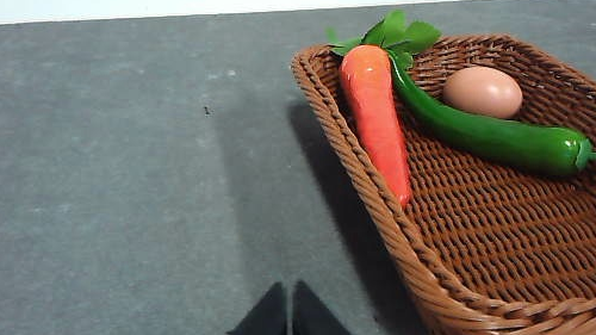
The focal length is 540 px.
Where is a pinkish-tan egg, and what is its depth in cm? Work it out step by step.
Location: (486, 91)
Edges: (446, 83), (522, 98)
Apparent size = √((522 − 446)² + (98 − 83)²) = 77 px
Physical size ≈ 5.7 cm
Distance from the camera = focal length × physical size ÷ apparent size = 540 × 5.7 ÷ 77 = 40.0 cm
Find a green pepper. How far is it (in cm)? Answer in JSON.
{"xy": [550, 150], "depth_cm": 34.0}
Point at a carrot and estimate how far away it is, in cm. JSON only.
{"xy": [365, 70], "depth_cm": 38.3}
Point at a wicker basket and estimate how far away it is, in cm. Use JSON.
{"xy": [526, 270], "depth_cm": 29.0}
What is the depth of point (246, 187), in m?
0.375
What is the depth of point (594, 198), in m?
0.338
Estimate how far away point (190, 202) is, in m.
0.361
